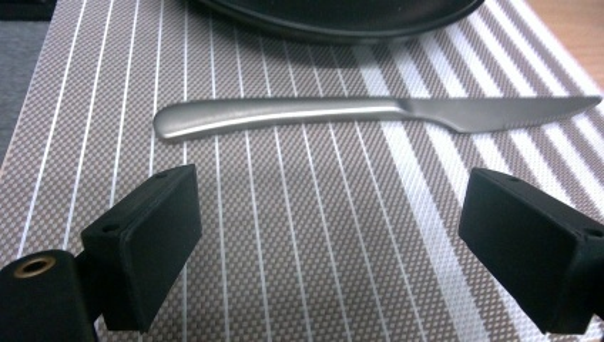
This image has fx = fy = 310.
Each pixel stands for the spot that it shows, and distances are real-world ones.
- How far is pixel column 44, row 161 away from pixel column 469, row 319?
- 6.6 in or so.
- Which one is deeper in the image, pixel column 146, row 37 or pixel column 204, row 292?
- I think pixel column 146, row 37.
- Please report the distance between the lens and the round black plate located at column 342, row 16.
- 6.8 in or so.
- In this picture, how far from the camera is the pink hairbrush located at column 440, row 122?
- The camera can't see the pink hairbrush from here.
